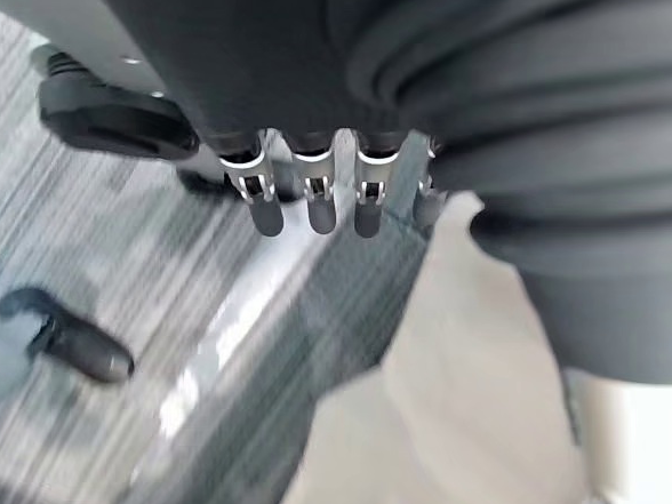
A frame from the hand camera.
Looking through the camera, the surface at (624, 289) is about 0.068 m away.
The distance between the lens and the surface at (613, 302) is 0.070 m.
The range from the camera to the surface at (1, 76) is 0.556 m.
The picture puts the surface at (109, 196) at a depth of 0.578 m.
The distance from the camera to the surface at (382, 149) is 0.128 m.
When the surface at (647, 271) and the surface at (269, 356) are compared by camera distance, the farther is the surface at (269, 356).
